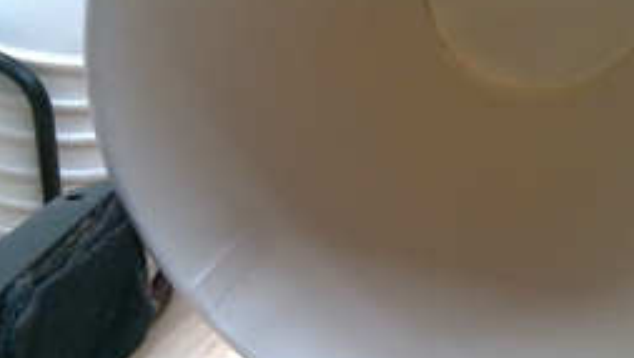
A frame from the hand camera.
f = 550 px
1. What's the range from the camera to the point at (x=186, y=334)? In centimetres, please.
26 centimetres.
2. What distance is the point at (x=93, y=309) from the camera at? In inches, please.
3 inches.
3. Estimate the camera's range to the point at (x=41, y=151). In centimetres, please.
19 centimetres.
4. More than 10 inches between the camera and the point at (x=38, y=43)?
Nope.
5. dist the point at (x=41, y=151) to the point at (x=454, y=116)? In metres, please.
0.14 metres.
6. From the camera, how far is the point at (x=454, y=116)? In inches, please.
4 inches.
